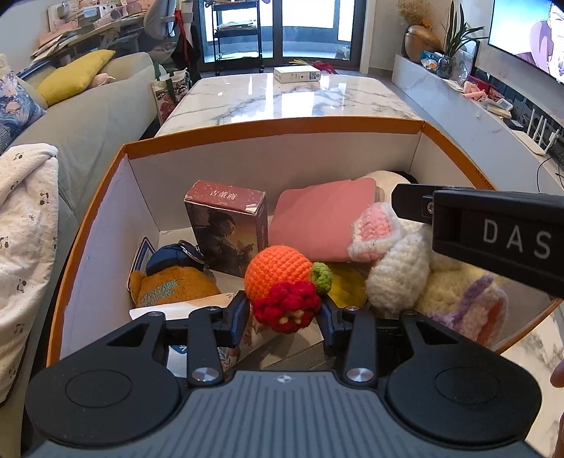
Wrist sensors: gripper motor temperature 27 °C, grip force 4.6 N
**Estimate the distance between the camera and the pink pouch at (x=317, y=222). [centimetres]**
Along the camera's viewing axis, the pink pouch at (x=317, y=222) is 21.0 cm out.

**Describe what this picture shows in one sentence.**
A black robot gripper is over an open bin holding crocheted toys, a small carton and other soft items, with a marble-look table and a sofa in the room behind.

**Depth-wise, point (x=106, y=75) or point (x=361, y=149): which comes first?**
Of point (x=106, y=75) and point (x=361, y=149), the lower depth value goes to point (x=361, y=149).

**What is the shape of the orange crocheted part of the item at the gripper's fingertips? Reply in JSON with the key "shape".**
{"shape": "round"}

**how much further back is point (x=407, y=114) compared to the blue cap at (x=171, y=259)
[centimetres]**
The front-to-back separation from the blue cap at (x=171, y=259) back to point (x=407, y=114) is 32.4 cm.

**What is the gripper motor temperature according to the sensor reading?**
27 °C

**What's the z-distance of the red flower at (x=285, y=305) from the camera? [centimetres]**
The camera is separated from the red flower at (x=285, y=305) by 11.4 cm.

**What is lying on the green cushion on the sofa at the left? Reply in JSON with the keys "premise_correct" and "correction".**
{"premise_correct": false, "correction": "The cushion lying on the sofa's back is yellow, not green."}

